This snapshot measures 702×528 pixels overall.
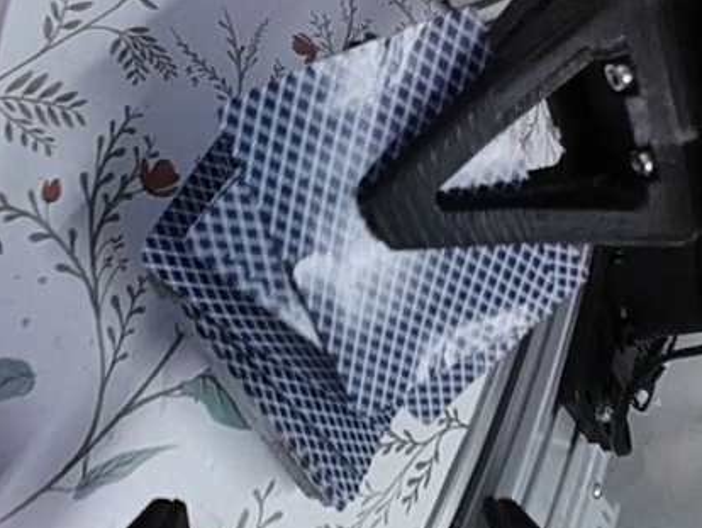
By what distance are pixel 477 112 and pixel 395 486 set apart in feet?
0.466

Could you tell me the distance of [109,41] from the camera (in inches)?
5.91

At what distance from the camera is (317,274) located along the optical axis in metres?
0.127

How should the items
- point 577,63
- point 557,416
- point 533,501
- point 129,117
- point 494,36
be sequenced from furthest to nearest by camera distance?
point 557,416
point 533,501
point 129,117
point 494,36
point 577,63

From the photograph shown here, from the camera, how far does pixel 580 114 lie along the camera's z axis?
13.4 cm

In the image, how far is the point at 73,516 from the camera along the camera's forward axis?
12.5 centimetres

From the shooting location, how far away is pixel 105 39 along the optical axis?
14.9cm

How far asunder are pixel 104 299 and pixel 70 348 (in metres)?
0.016

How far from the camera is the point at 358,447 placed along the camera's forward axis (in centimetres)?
15.4

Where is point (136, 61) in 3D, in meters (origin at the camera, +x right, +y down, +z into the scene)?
(-0.063, -0.059, 0.156)

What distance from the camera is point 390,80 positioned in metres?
0.119

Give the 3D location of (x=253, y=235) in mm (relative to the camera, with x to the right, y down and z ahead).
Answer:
(-21, -6, 122)

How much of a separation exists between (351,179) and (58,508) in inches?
4.23

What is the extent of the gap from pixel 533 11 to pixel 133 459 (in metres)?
0.151

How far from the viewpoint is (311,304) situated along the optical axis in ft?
0.421

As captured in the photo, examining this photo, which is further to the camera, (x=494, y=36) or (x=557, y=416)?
(x=557, y=416)

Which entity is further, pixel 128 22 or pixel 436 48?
pixel 128 22

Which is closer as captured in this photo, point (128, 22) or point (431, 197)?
point (431, 197)

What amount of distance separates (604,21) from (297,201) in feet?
0.243

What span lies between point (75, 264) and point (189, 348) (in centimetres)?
3.9

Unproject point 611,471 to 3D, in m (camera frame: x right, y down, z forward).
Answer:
(0.162, 0.130, 0.322)

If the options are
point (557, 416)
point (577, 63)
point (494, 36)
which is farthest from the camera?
point (557, 416)

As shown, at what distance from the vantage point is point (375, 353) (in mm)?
137
